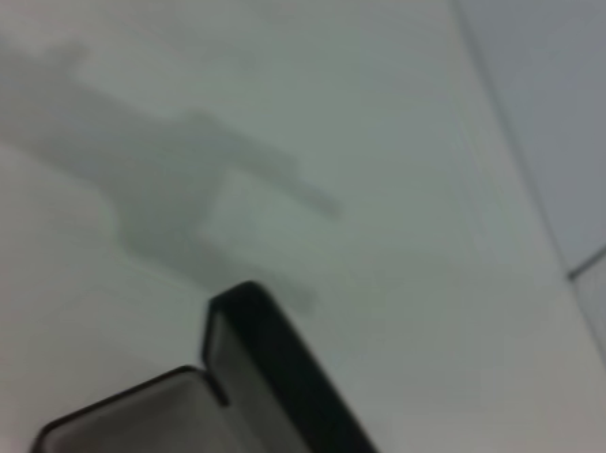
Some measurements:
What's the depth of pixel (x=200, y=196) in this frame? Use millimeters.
~359 mm
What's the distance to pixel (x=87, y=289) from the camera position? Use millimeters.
~303 mm
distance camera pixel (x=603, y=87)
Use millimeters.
~446 mm
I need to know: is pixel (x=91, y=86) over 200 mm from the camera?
yes
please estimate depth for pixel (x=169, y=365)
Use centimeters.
~30 cm
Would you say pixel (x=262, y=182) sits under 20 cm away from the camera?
no
